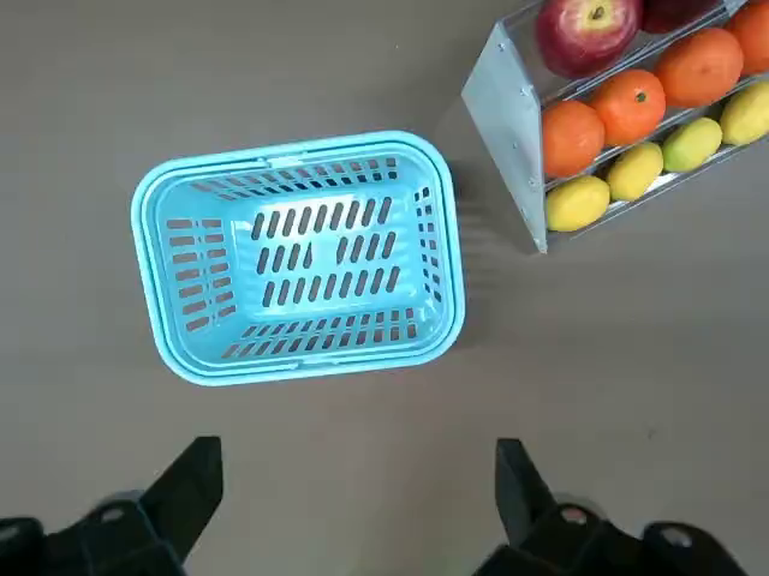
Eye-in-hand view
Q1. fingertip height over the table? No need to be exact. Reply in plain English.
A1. The fingertips are 49 centimetres off the table.

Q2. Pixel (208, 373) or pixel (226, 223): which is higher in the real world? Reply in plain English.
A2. Of pixel (208, 373) and pixel (226, 223), pixel (208, 373) is higher.

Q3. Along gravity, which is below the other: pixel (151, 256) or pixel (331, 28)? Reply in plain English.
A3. The one that's lower is pixel (331, 28).

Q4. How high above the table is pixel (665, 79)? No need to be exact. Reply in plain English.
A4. Measured up from the table, pixel (665, 79) is at 14 centimetres.

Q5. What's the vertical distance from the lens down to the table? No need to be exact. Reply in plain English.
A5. The lens's height over the table is 64 centimetres.

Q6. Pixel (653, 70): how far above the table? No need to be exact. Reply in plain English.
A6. Pixel (653, 70) is 13 centimetres above the table.

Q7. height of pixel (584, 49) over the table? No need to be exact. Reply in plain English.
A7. Measured up from the table, pixel (584, 49) is at 25 centimetres.

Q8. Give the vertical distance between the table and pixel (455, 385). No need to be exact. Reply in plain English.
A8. Measured up from the table, pixel (455, 385) is at 0 centimetres.

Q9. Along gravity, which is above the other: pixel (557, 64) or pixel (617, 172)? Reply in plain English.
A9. Of pixel (557, 64) and pixel (617, 172), pixel (557, 64) is higher.

